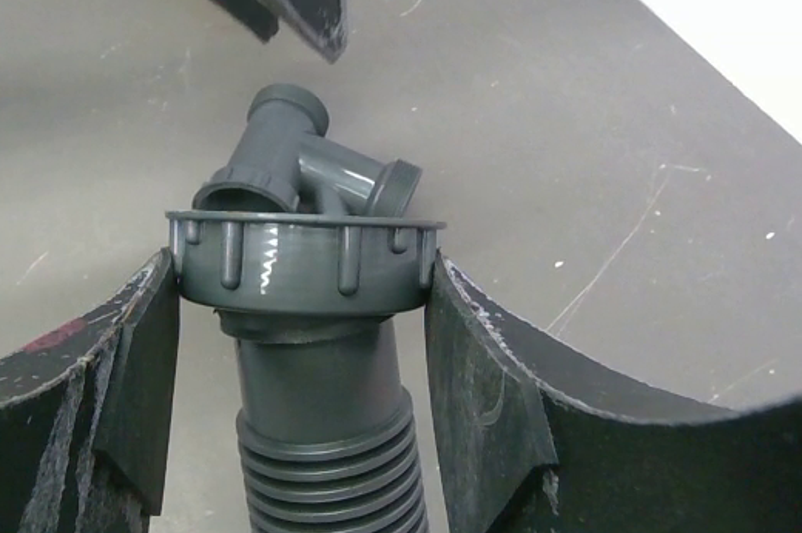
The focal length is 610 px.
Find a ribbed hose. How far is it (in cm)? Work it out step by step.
Pixel: (347, 495)
Opposite edges: (247, 494), (420, 471)
Size in the image = √((420 − 247)² + (494 − 471)²) = 175 px
Actual size ≈ 4.2 cm
Depth = focal length × actual size / size in the image = 610 × 4.2 / 175 = 14.6 cm
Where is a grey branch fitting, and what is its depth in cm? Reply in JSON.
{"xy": [283, 160], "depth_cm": 38.6}
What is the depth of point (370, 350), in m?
0.137
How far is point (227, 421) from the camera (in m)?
0.335
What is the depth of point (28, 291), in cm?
36.7
